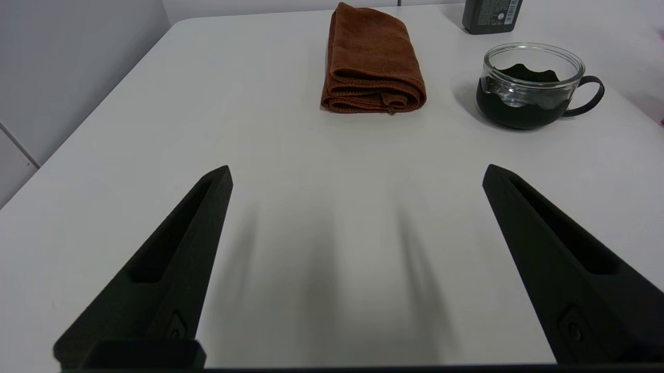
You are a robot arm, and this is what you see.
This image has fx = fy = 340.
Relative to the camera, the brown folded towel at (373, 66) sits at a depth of 0.324 m.
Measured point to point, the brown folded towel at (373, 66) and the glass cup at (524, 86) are 0.135 m apart.
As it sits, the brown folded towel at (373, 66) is 0.045 m tall.
